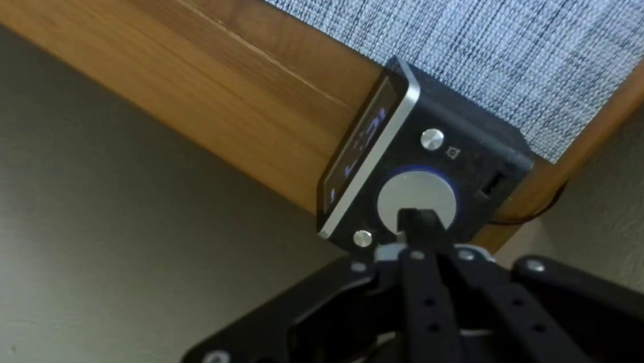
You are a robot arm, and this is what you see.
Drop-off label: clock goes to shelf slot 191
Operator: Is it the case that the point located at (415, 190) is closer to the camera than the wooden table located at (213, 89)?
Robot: Yep
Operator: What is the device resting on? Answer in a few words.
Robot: A wooden surface
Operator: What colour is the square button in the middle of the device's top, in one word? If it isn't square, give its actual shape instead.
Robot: Round
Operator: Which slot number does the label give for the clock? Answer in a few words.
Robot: Shelf slot 191
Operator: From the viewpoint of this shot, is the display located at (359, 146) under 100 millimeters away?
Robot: Nope
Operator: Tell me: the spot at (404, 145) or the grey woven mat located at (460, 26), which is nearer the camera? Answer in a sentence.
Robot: The spot at (404, 145) is in front.
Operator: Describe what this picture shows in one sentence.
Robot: A black gripper reaches toward a small dark device with a lit screen and round buttons, near the edge of a wooden surface partly covered by a woven mat.
